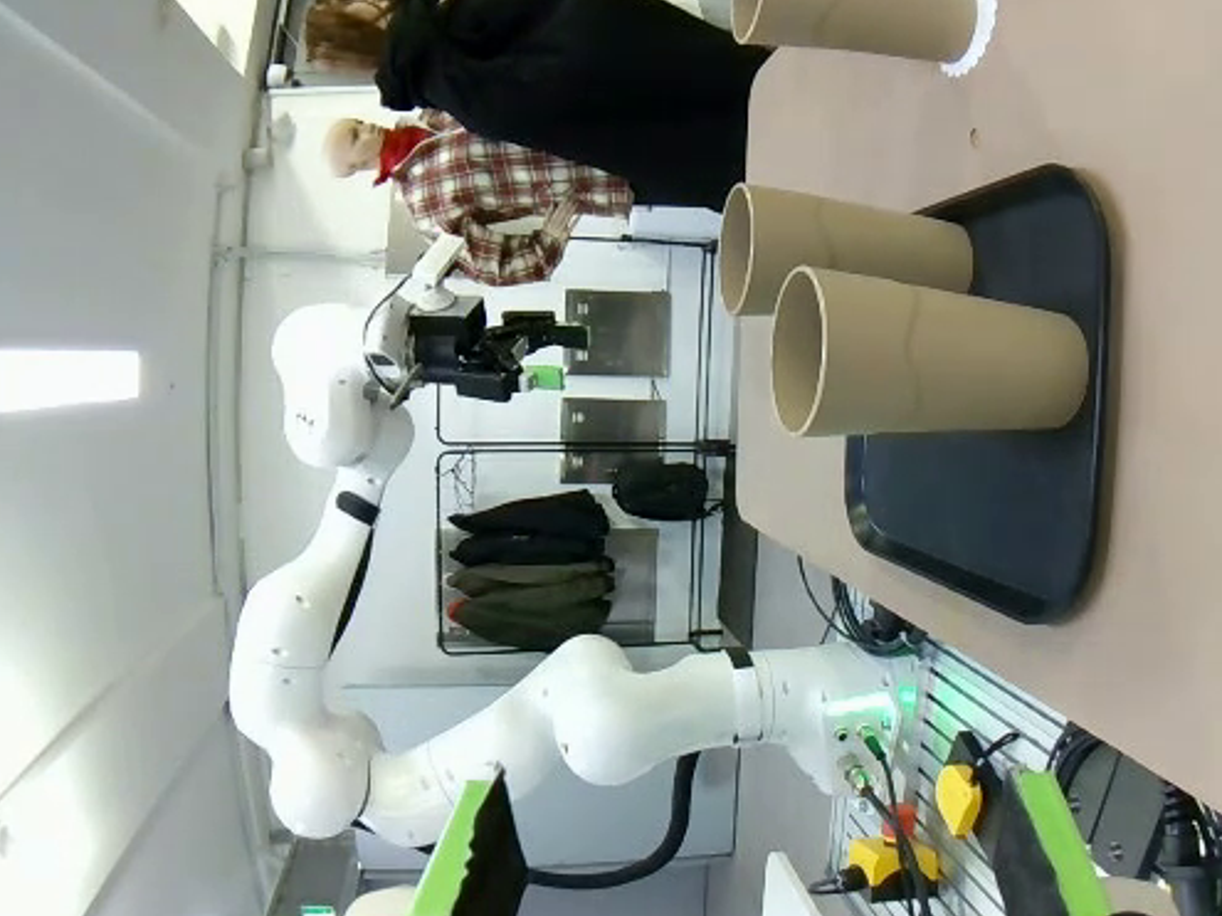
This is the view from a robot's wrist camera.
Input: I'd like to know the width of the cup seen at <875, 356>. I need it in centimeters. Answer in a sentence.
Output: Side to side, the width of the cup seen at <875, 356> is about 7.2 centimeters.
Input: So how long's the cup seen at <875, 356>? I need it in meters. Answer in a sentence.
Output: At its longest, the cup seen at <875, 356> measures roughly 0.172 meters.
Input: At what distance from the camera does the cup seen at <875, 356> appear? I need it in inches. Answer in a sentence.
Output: The cup seen at <875, 356> appears at a camera distance of 16.0 inches.
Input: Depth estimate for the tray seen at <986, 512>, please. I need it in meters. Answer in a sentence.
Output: The tray seen at <986, 512> lies at roughly 0.564 meters from the camera.
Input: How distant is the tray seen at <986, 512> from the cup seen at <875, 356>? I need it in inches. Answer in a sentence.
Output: The distance separating the cup seen at <875, 356> and the tray seen at <986, 512> is roughly 7.7 inches.
